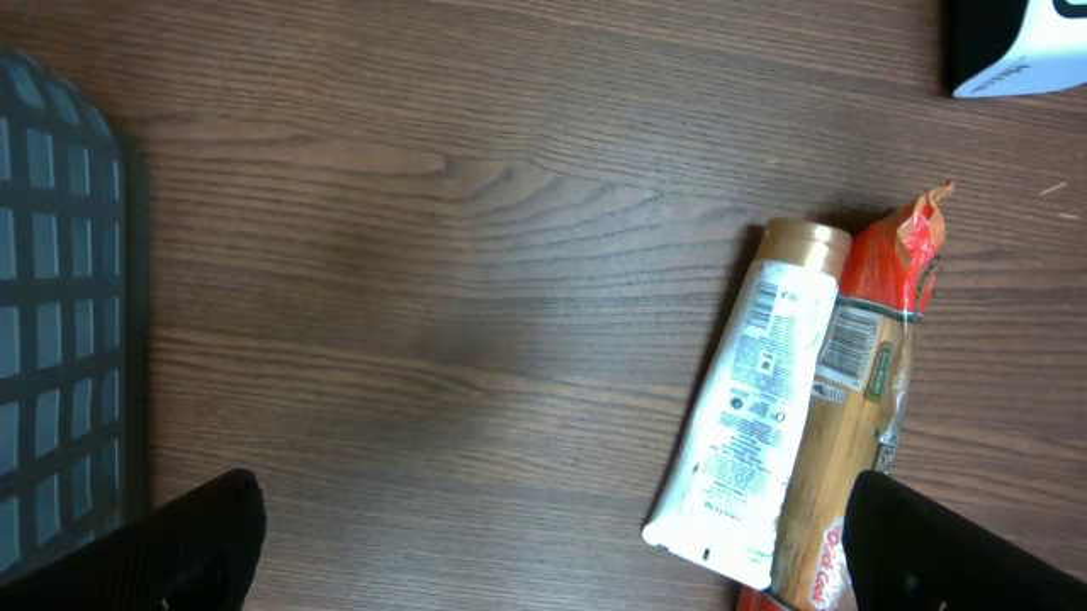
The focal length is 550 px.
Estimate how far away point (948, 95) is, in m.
0.349
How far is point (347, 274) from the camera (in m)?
0.325
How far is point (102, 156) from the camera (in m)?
0.268
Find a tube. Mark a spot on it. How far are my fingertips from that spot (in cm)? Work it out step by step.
Where the fingertips would meet: at (541, 502), depth ≈ 9.5 cm
Tube: at (710, 523), depth ≈ 32.9 cm
Forward = object depth - fingertip depth = 32.9 - 9.5 = 23.4 cm
Right of the fingertips ≈ 9.9 cm
Down from the fingertips ≈ 9.5 cm
Total distance = √(forward² + right² + down²) = √(23.4² + 9.9² + 9.5²) = 27.1 cm
